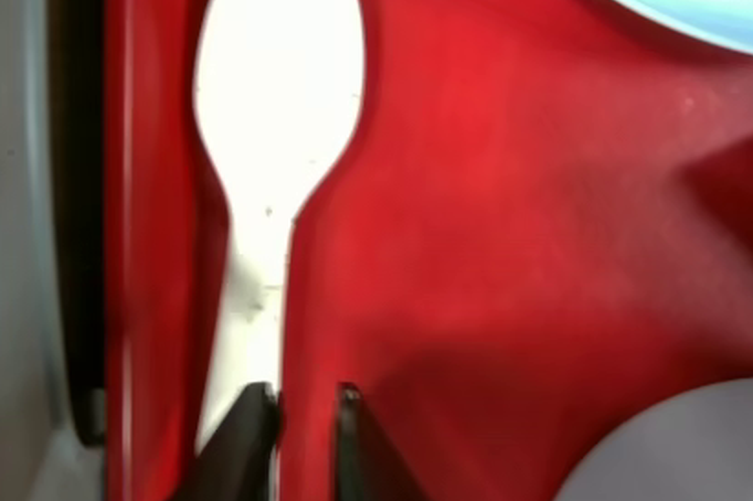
left or right the red tray at [488, 203] ... Right
